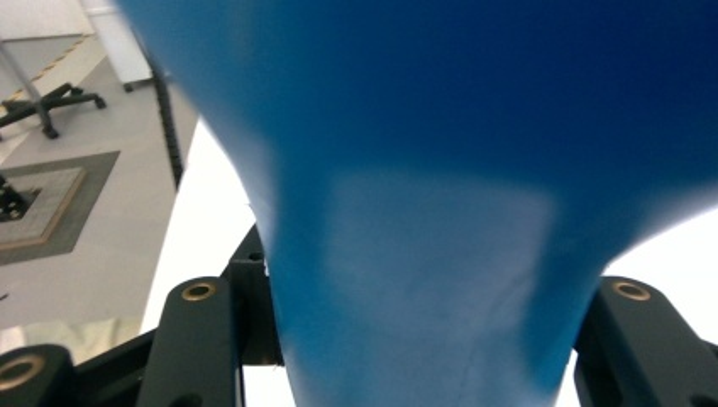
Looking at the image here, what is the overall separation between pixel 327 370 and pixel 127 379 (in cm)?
3.6

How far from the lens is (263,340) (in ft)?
0.27

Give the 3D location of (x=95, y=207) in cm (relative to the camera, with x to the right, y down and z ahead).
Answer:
(-101.0, 1.8, 140.7)

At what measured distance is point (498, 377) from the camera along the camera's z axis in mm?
68

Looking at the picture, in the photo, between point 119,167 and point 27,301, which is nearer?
point 27,301

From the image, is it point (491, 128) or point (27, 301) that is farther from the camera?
point (27, 301)

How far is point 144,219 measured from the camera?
1.34m

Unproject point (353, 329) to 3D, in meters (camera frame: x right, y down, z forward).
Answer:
(-0.001, 0.022, 0.065)

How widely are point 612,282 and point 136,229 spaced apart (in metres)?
1.49

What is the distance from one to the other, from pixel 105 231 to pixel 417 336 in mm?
1538

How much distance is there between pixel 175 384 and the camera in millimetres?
50

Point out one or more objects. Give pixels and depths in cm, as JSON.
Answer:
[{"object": "bottle", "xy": [424, 211], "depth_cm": 4.8}]

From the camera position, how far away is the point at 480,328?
6.1 centimetres

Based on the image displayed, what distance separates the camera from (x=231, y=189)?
0.32m

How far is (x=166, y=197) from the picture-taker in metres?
1.42

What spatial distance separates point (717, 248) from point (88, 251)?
152.0 cm

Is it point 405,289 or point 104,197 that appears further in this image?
point 104,197

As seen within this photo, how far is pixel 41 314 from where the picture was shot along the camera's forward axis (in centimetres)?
105.8
